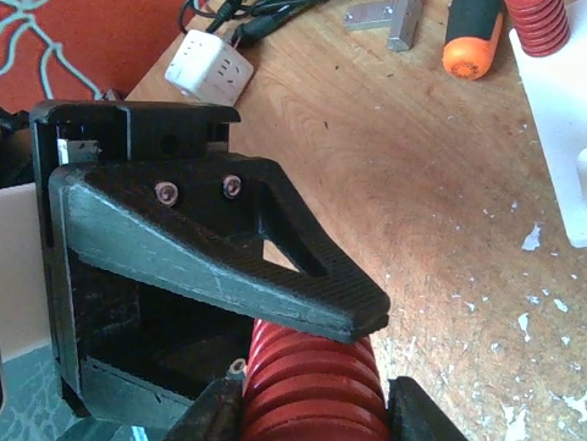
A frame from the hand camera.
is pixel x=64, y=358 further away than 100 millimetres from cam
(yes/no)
yes

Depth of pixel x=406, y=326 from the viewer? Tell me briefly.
Around 316 millimetres.

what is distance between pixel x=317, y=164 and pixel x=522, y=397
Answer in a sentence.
I get 235 millimetres.

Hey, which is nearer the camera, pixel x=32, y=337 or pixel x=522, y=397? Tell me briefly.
Pixel x=32, y=337.

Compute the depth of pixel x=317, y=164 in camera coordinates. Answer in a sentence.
That's 406 millimetres.

